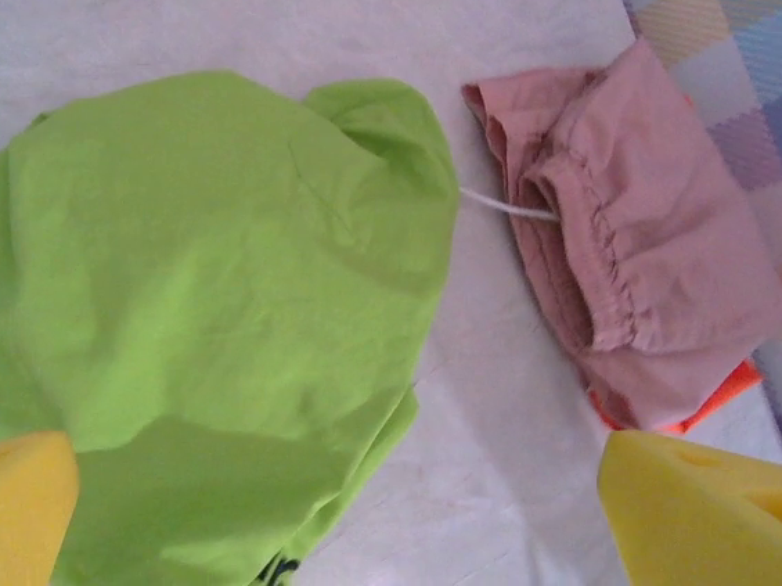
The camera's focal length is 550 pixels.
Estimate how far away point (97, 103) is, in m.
0.307
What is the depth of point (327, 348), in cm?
31.3
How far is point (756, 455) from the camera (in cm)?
57.4
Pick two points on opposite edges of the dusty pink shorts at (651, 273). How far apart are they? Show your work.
True size: about 33.6 cm
Opposite edges: (564, 70), (705, 398)
Size in pixels = sqrt((705 - 564)^2 + (398 - 70)^2) = 357 px
